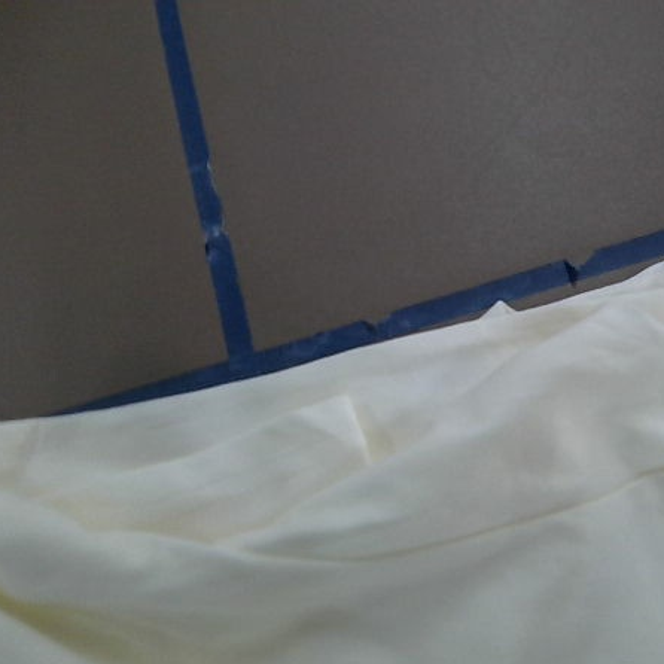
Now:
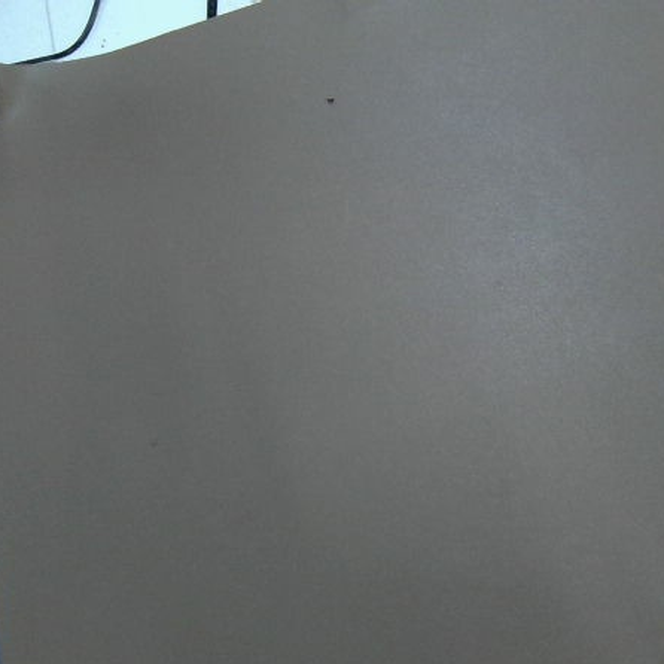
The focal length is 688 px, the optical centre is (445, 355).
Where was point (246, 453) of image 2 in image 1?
out of view
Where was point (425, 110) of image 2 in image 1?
out of view
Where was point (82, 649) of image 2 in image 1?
[267, 96]
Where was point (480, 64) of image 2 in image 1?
out of view
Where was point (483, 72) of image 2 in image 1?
out of view
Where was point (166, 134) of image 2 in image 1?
out of view
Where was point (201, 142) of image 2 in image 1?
out of view
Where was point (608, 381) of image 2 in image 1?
out of view
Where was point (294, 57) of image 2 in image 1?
out of view
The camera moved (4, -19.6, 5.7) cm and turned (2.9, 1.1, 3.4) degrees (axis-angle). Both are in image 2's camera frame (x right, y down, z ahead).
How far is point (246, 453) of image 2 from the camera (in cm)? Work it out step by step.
Match in image 1: out of view, so can't triangulate
Depth by eye: about 26.7 cm
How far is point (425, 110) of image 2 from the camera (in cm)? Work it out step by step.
Match in image 1: out of view, so can't triangulate
Depth by eye: about 32.4 cm
